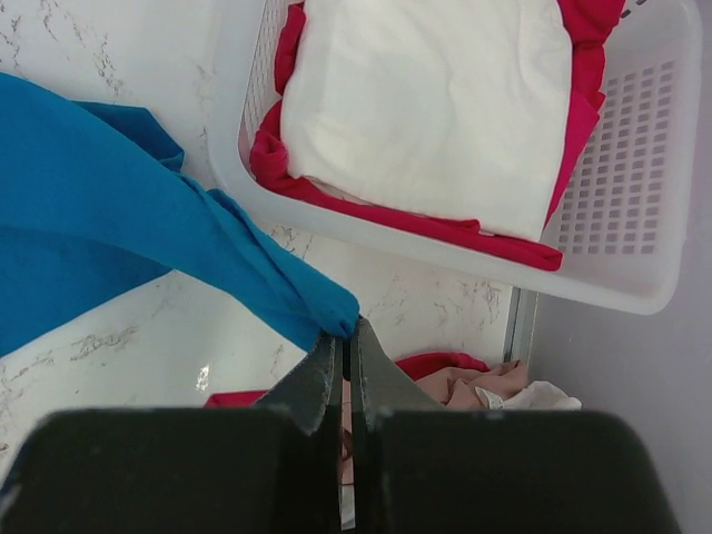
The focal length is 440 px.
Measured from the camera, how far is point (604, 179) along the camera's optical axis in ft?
1.243

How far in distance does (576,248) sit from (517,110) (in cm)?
14.0

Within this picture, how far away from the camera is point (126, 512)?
0.030 m

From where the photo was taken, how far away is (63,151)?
225mm

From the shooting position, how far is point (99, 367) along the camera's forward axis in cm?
26.8

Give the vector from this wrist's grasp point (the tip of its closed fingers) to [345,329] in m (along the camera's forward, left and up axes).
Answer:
(-0.019, 0.001, 0.002)

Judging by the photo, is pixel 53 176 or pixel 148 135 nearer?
pixel 53 176

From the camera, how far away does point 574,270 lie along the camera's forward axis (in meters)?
0.377

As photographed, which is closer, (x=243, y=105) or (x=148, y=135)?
(x=243, y=105)

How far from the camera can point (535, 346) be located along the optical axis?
0.430m

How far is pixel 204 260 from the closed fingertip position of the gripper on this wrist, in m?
0.078

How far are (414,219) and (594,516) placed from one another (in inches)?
10.94

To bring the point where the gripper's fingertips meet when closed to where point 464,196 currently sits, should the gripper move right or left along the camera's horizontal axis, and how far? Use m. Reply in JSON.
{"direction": "right", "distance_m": 0.083}

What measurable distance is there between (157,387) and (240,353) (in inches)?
2.22

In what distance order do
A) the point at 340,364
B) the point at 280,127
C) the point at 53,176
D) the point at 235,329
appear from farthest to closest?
the point at 235,329, the point at 280,127, the point at 53,176, the point at 340,364

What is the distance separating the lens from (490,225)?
32.4 cm

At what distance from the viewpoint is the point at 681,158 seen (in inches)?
13.15

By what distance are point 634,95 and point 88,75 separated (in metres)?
0.420

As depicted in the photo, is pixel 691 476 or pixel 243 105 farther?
pixel 691 476

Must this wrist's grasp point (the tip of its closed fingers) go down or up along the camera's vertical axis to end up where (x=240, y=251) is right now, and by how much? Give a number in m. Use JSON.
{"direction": "up", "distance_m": 0.027}

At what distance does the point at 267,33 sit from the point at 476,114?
0.157 m

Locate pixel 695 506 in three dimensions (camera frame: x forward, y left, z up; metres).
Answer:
(0.296, -0.235, -0.164)

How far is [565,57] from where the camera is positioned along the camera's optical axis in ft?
1.104

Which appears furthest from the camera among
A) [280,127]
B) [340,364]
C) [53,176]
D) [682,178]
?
[682,178]

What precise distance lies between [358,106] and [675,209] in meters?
0.256

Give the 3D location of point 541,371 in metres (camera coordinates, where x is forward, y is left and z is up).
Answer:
(0.423, -0.183, -0.101)

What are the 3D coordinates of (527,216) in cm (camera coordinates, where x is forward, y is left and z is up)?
(33.6, -13.5, 4.0)
